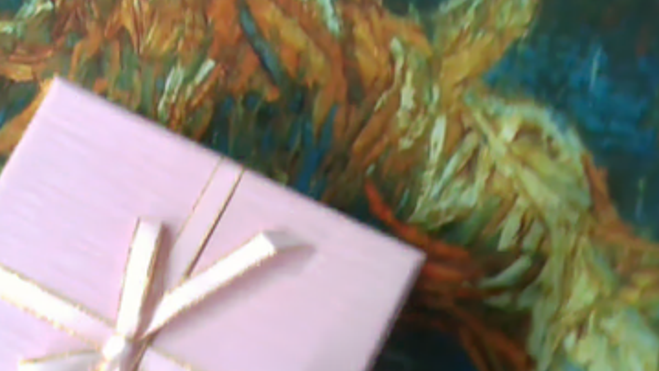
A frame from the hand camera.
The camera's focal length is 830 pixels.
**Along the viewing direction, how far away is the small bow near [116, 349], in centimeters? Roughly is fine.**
29 centimeters

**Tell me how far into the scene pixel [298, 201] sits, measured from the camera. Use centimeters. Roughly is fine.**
29 centimeters

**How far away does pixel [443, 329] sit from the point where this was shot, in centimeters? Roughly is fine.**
36 centimeters

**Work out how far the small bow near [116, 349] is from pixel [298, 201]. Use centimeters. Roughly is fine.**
8 centimeters

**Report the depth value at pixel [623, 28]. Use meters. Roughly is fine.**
0.35 meters

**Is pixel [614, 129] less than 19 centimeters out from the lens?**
No

